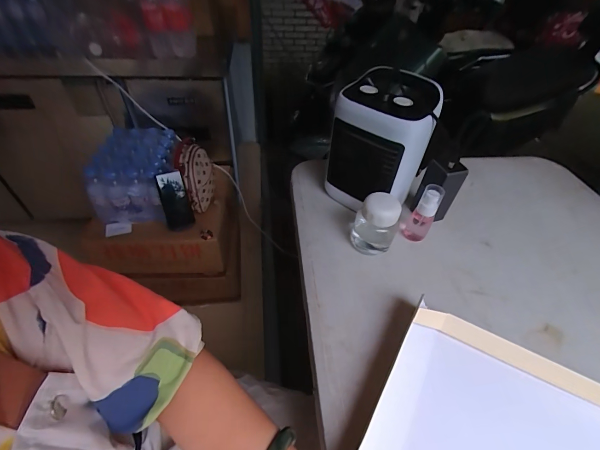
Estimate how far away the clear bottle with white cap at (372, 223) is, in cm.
53.3
